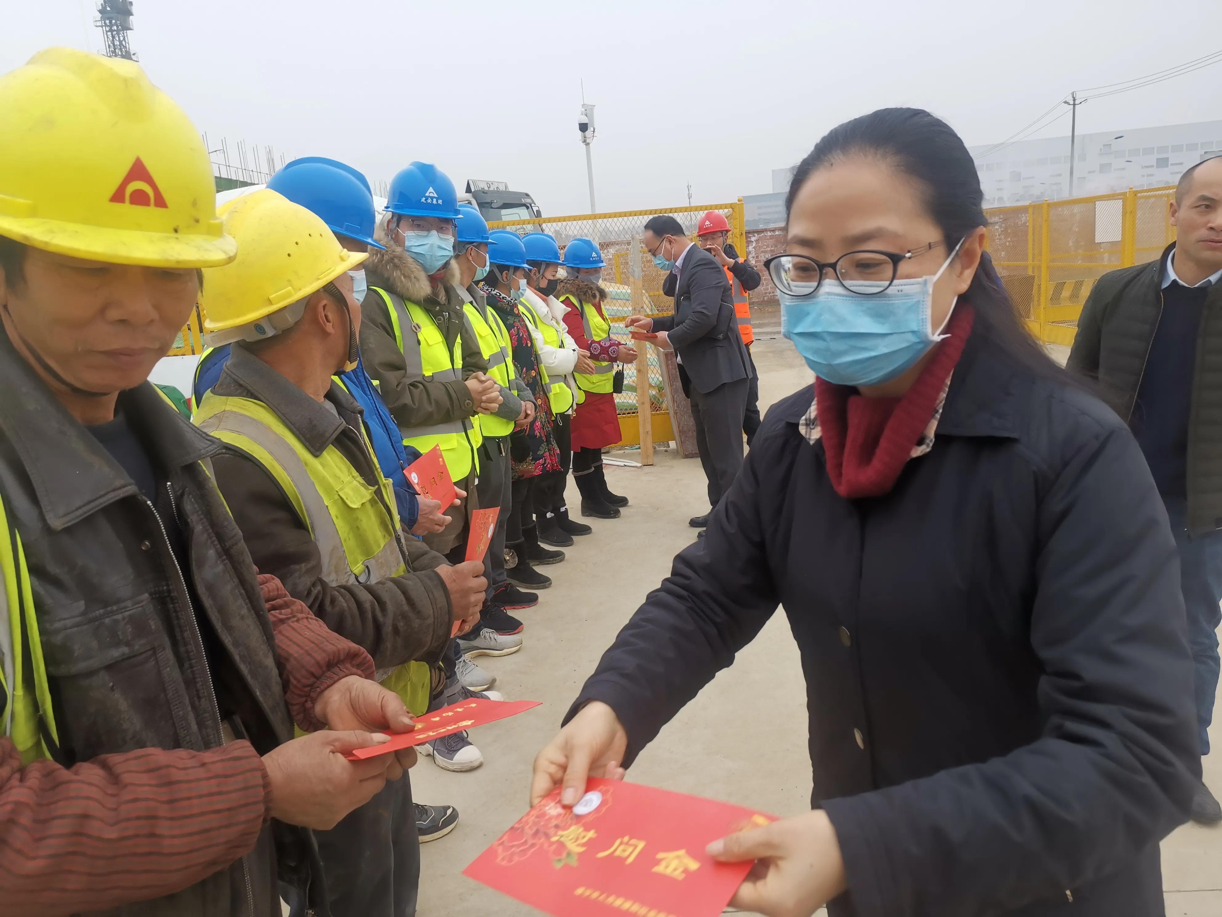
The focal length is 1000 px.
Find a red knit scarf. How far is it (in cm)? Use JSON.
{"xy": [884, 420], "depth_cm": 86.0}
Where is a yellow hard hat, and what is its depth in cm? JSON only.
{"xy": [269, 268], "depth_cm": 113.3}
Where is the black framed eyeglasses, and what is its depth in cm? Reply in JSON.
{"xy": [844, 269], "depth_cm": 84.5}
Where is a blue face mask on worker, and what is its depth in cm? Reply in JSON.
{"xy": [863, 329], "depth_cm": 84.7}
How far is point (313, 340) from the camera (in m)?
1.190
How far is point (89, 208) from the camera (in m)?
0.717
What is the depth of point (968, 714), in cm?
78.5
